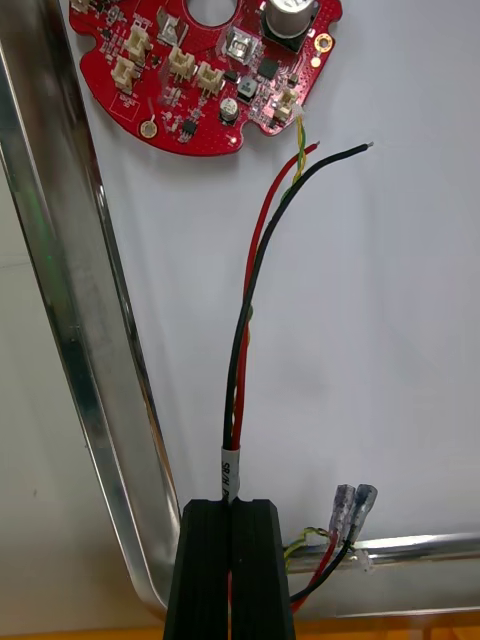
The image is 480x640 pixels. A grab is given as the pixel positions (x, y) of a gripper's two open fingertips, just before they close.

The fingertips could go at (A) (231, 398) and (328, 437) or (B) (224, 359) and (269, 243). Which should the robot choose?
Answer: B

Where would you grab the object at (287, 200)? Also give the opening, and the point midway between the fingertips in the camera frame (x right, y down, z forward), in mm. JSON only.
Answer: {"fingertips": [[199, 260], [305, 307]], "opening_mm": 42, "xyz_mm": [8, -13, 143]}

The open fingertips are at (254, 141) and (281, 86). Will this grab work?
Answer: No

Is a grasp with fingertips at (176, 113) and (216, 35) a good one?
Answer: Yes

